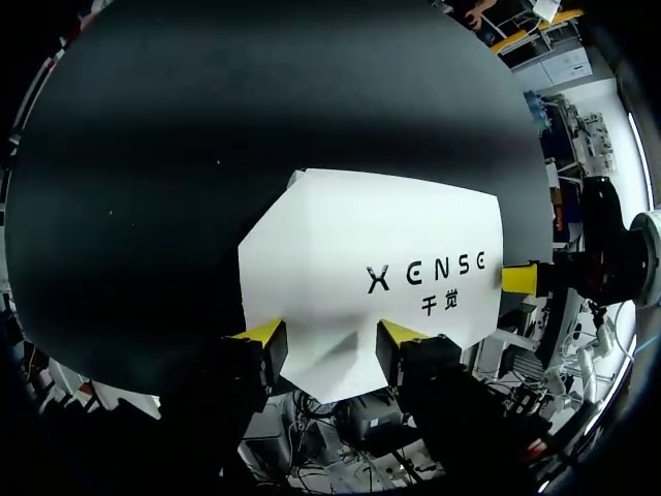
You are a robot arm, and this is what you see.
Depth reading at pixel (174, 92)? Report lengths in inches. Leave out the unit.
4.4

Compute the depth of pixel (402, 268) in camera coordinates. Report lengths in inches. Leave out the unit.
5.2

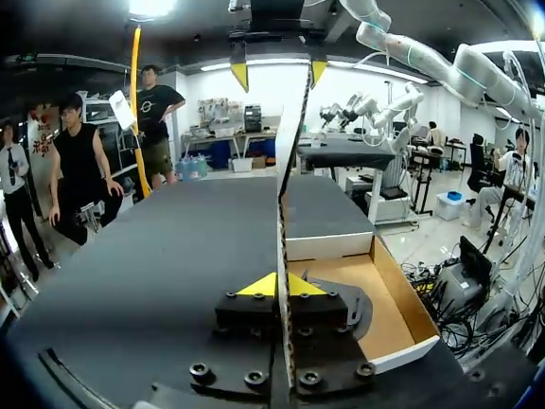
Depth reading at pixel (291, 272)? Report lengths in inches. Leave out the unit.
10.7

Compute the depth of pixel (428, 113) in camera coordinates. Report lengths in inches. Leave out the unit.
161.3

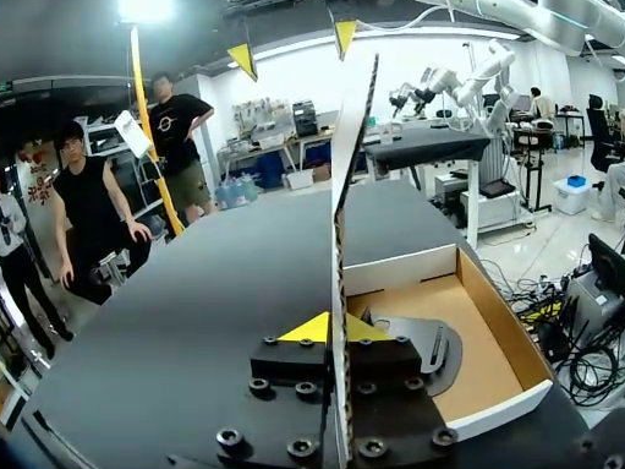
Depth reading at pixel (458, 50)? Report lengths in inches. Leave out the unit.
138.5

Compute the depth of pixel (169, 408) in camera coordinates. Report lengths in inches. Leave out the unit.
7.2

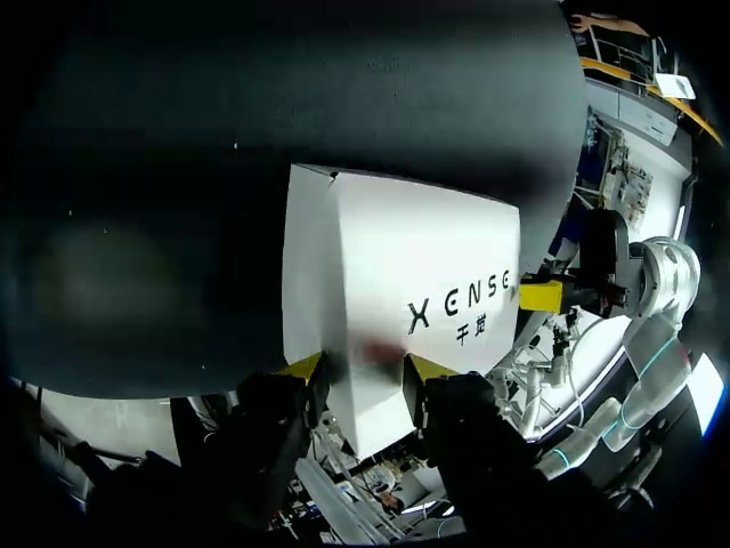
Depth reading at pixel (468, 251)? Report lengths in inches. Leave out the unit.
5.1

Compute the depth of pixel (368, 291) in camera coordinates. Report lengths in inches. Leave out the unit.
3.6

